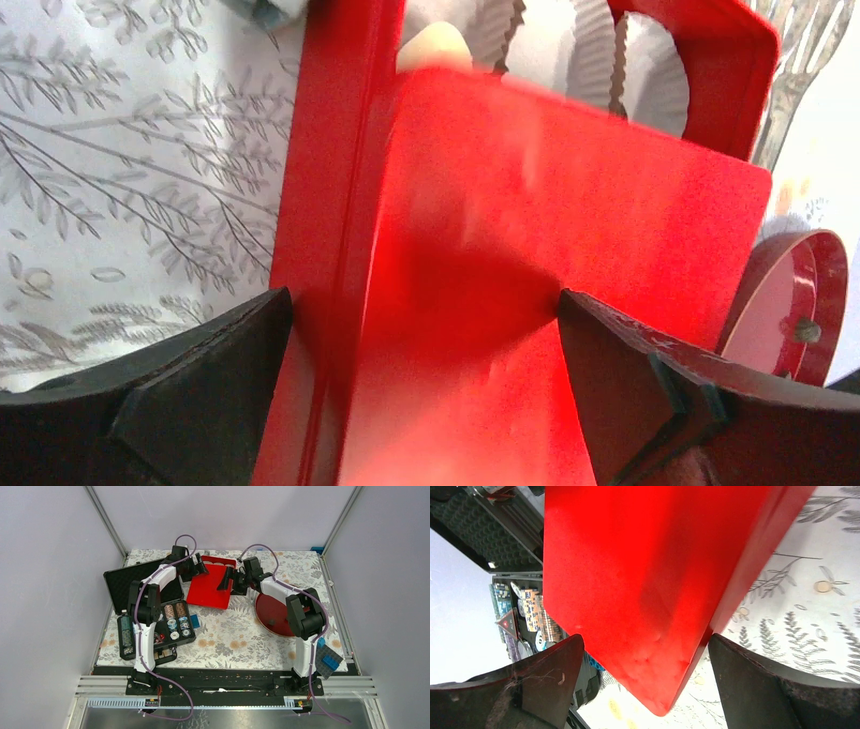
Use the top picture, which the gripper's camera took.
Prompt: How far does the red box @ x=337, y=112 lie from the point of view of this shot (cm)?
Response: It's 13 centimeters away.

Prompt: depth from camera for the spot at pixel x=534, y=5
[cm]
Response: Depth: 20 centimeters.

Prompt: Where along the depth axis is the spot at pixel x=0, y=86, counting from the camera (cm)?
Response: Close to 12 centimeters.

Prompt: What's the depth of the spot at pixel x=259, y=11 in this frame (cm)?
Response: Looks like 15 centimeters.

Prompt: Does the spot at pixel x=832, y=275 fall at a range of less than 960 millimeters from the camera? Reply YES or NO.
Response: YES

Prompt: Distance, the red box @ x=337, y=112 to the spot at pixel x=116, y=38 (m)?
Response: About 0.07 meters apart.

